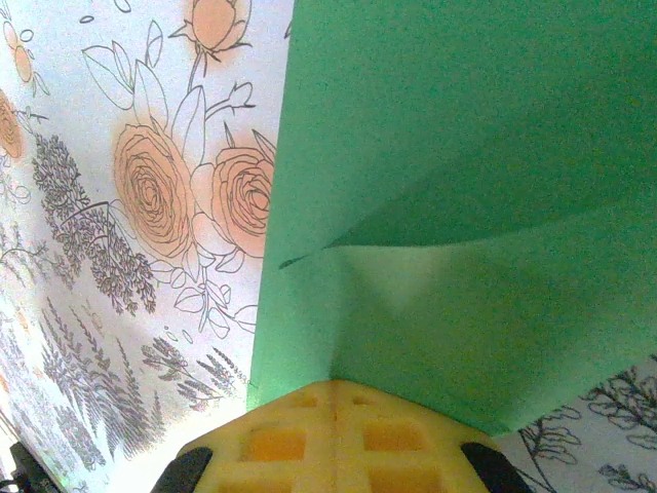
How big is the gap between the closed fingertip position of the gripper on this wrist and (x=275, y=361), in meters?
0.019

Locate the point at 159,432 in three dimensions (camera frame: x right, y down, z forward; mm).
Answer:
(-74, 80, 171)

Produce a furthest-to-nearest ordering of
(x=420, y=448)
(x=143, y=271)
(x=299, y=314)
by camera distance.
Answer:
(x=143, y=271)
(x=299, y=314)
(x=420, y=448)

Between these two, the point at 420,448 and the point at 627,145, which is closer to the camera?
the point at 627,145

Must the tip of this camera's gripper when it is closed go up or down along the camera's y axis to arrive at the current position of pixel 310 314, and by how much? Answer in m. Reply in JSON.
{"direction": "up", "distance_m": 0.020}

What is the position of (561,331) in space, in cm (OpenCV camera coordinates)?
(3.4, 1.2, 5.8)

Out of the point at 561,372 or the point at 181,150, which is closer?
the point at 561,372

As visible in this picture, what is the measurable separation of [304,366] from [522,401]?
0.049m

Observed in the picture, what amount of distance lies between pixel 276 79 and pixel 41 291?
204 mm

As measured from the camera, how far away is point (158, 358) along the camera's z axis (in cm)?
14.8

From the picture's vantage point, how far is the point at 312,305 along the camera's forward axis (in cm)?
8.8

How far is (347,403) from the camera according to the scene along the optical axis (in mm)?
77

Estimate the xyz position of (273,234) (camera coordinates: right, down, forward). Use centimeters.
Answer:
(-1.3, -0.3, 8.9)

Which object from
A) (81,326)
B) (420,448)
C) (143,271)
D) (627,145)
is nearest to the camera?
(627,145)

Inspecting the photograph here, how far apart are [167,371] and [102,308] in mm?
45

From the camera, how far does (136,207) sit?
123 mm

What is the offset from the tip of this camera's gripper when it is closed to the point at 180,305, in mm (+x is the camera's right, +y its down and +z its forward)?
(-49, -17, 32)

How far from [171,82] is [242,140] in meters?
0.026

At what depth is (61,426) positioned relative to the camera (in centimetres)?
28.5

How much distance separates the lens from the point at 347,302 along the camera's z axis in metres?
0.081

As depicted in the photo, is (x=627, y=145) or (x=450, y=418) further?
(x=450, y=418)

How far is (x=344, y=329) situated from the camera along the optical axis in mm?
84

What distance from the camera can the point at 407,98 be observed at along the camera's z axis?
2.46 inches

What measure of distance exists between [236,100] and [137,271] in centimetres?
8.0

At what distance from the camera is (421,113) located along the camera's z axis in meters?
0.062

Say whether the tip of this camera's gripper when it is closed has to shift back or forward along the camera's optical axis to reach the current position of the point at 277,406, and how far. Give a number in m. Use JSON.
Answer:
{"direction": "back", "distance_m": 0.017}
